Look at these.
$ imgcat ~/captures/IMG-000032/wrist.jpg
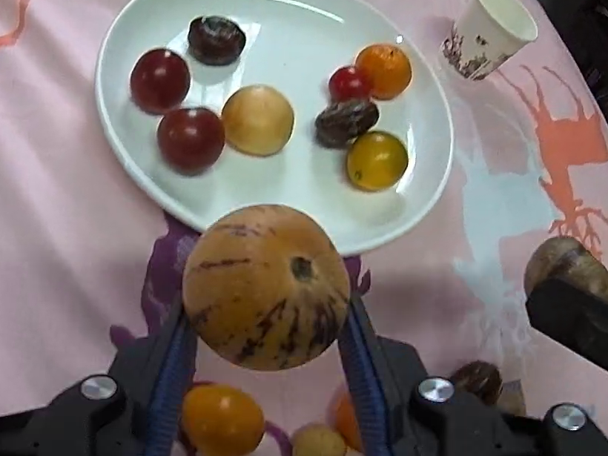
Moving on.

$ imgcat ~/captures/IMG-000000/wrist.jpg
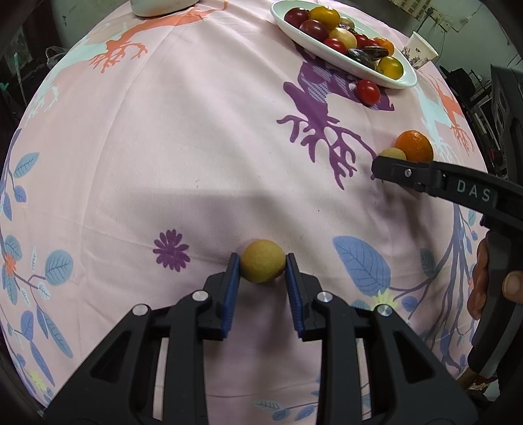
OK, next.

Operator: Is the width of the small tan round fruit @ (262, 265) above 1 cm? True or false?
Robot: True
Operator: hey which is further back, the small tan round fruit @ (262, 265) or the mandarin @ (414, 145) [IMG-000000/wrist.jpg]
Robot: mandarin
